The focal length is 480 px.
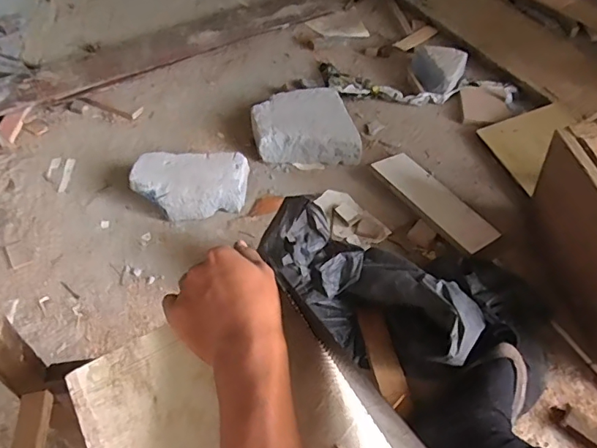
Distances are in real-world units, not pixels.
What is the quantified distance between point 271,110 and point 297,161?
0.386 feet

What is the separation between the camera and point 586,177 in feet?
2.33

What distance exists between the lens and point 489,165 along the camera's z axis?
1015 millimetres

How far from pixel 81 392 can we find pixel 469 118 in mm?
988

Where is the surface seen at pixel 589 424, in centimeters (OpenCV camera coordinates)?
(41.4, 28.6, 69.0)

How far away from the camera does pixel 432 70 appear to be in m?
1.14

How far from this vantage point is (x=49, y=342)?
74.7 cm

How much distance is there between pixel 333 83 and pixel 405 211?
39.7 centimetres

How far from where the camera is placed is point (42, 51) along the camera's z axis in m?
1.21

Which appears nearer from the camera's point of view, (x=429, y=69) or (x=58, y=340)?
(x=58, y=340)

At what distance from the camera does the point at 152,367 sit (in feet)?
1.27

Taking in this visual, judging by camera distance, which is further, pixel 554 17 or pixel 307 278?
pixel 554 17

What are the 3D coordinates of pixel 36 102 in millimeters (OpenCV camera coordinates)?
(-569, -263, 1054)

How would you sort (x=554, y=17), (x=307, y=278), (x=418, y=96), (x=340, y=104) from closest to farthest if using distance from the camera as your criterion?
(x=307, y=278)
(x=340, y=104)
(x=418, y=96)
(x=554, y=17)

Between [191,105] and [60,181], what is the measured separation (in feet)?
1.08

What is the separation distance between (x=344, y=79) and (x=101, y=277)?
0.69 m

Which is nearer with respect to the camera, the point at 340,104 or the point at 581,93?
the point at 340,104

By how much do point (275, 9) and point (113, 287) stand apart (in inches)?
34.80

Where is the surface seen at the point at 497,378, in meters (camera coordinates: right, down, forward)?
(0.265, 0.205, 0.644)

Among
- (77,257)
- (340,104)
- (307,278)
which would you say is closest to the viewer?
(307,278)

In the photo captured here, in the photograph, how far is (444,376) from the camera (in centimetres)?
72.0

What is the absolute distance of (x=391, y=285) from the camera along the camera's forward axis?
0.71 metres

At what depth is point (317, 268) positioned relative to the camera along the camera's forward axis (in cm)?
73.1
